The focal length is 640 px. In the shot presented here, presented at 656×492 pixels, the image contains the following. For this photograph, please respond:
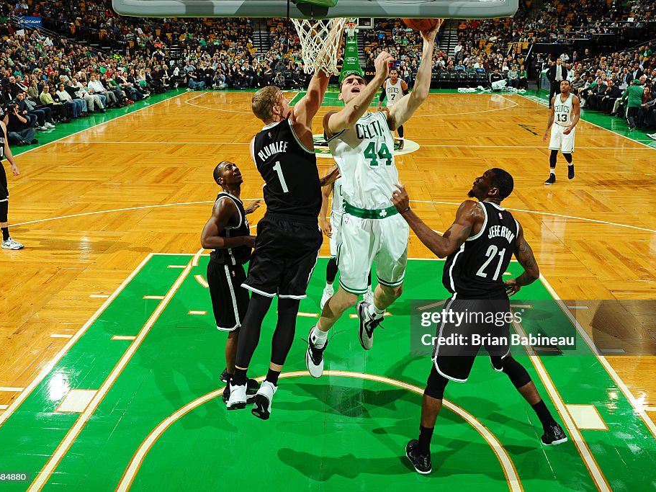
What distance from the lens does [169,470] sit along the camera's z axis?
3962 millimetres

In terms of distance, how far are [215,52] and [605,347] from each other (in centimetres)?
2917

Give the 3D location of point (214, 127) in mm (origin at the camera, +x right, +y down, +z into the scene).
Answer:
(-3124, -3245, 17554)

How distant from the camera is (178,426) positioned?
174 inches

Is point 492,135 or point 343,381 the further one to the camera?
point 492,135

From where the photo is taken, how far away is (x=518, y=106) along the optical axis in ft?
73.3

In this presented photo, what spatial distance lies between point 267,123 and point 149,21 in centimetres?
3372

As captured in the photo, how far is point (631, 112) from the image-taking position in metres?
17.6

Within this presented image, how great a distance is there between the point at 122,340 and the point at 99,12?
104ft

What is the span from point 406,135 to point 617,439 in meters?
13.0

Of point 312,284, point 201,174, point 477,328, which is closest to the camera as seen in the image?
point 477,328

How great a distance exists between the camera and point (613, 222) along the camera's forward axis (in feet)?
29.5

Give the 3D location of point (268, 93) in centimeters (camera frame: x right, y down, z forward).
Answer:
(-38, -99, 413)

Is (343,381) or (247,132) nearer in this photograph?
(343,381)

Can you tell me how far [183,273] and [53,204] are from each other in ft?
12.8

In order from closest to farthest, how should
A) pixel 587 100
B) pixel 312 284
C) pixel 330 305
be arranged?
pixel 330 305
pixel 312 284
pixel 587 100

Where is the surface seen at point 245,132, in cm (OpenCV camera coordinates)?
(-215, -296, 1671)

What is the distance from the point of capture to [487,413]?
4575mm

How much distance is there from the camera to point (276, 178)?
4.22 meters

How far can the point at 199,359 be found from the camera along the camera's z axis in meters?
5.34

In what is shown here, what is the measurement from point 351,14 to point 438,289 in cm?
349

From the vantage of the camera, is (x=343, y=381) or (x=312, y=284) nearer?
(x=343, y=381)

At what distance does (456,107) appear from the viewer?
2237cm
